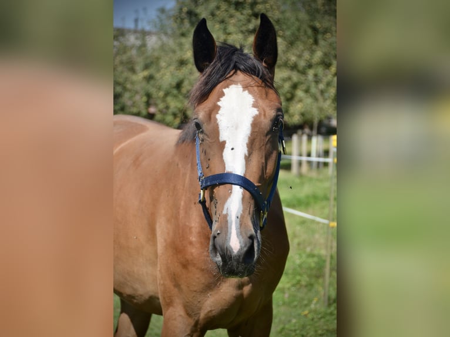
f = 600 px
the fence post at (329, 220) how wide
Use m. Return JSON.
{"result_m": 0.05}

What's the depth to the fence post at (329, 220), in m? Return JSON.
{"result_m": 3.94}

